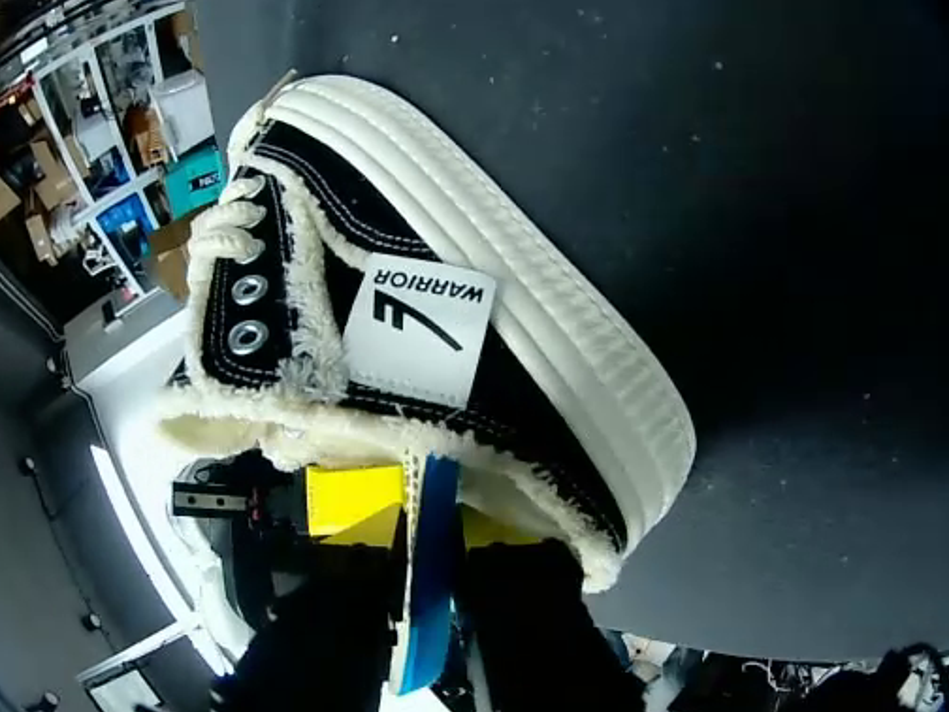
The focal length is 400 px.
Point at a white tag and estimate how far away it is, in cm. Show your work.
Location: (418, 317)
Opposite edges: (350, 311), (483, 344)
Apparent size = sqrt((483 - 350)^2 + (344 - 311)^2) = 137 px
Real size: about 3.5 cm
Distance from the camera = focal length * real size / apparent size = 400 * 3.5 / 137 = 10.2 cm
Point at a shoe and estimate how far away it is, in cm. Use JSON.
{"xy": [569, 437], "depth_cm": 9.1}
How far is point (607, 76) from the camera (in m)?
0.07
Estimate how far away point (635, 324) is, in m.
0.10
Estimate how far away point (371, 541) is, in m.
0.08
